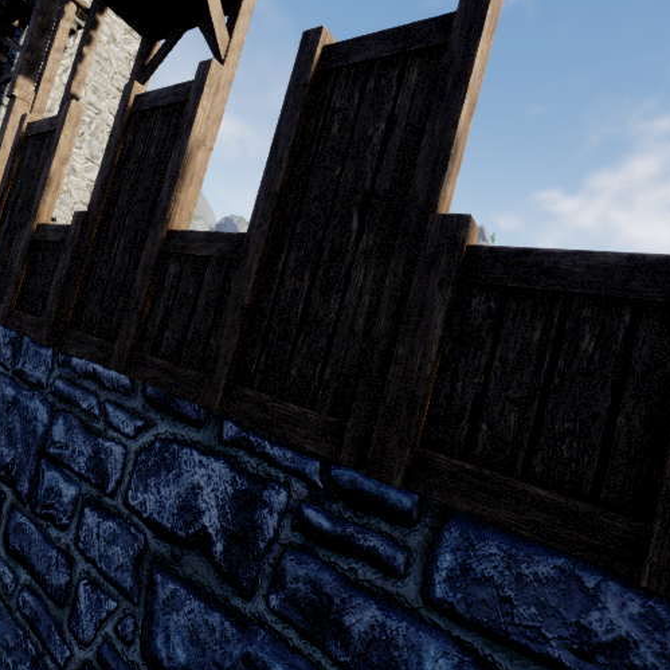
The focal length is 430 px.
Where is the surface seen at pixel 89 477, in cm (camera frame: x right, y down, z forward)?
(-168, 98, 288)

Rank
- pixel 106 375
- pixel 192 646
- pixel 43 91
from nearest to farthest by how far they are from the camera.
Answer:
pixel 192 646, pixel 106 375, pixel 43 91

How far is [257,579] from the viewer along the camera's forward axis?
6.58ft

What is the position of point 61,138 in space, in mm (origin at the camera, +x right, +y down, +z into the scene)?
(-2571, -1829, 4077)

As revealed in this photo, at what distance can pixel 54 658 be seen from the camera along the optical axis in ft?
8.77

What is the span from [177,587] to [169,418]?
0.93 meters

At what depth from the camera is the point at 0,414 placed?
3.77 metres

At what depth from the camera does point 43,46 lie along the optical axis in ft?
26.3

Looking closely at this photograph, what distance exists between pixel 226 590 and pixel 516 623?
4.47 feet

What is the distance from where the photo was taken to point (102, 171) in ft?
11.4

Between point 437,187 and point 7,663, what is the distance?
4.18 m

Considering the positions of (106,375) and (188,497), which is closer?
(188,497)

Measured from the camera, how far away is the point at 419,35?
2.11 metres

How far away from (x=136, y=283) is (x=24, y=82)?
7780mm

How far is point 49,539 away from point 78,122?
3.70 metres

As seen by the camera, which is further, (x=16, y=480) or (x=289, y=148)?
(x=16, y=480)

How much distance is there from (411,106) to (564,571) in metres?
2.01

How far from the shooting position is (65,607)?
272 centimetres

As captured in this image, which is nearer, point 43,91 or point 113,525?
point 113,525

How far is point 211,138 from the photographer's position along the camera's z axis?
7.81m

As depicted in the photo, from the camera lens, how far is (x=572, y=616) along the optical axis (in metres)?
1.36

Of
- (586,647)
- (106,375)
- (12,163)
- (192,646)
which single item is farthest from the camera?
(12,163)

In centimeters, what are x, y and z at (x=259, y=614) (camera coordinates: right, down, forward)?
(-35, 131, 196)
